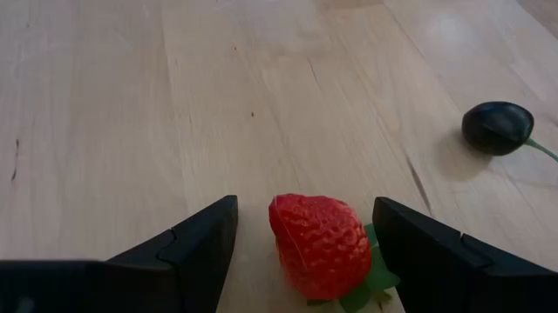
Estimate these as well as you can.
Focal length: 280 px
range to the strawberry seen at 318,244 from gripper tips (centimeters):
2.7
